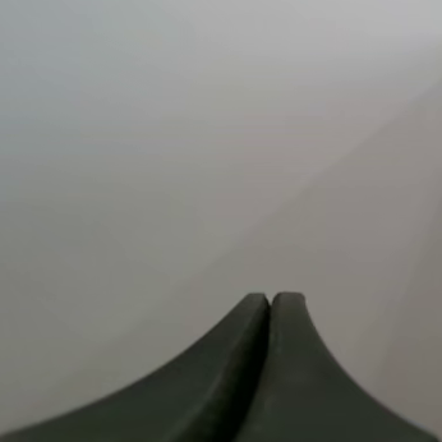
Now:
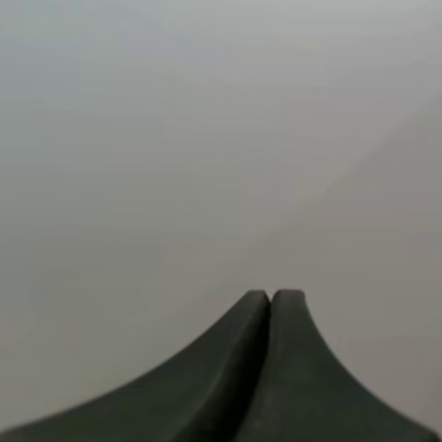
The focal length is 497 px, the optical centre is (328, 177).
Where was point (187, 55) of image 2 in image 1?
[46, 135]
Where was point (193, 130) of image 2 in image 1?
[55, 216]
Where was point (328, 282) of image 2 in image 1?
hidden
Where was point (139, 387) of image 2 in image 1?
on the gripper
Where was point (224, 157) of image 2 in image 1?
[92, 243]
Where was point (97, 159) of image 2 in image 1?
out of view
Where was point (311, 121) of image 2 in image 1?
[189, 203]
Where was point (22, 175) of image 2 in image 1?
out of view
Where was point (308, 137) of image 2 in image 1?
[186, 219]
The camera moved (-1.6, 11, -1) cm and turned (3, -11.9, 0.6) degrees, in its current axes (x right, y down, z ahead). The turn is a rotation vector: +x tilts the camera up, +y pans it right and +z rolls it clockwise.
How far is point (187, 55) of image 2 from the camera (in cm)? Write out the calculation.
Match in image 1: (46, 135)
Lens distortion: small
Corrected for the turn = (46, 135) rotated by (-3, 11.9, -0.6) degrees = (170, 166)
Parallax in y = 166 - 55 = 111 px
Pixels from centre = 166 - 177 = -11 px
Depth = (focal length * move down - pixels from centre * move ahead) / parallax = (497 * 11 - (-11) * (-1)) / 111 = (5467 - 11) / 111 = 5456 / 111 = 49.2 cm
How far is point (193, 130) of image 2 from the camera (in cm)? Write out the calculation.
Match in image 1: (55, 216)
Lens distortion: small
Corrected for the turn = (55, 216) rotated by (-3, 11.9, -0.6) degrees = (177, 240)
Parallax in y = 240 - 130 = 110 px
Pixels from centre = 240 - 177 = 63 px
Depth = (focal length * move down - pixels from centre * move ahead) / parallax = (497 * 11 - 63 * (-1)) / 110 = (5467 - (-63)) / 110 = 5530 / 110 = 50.3 cm
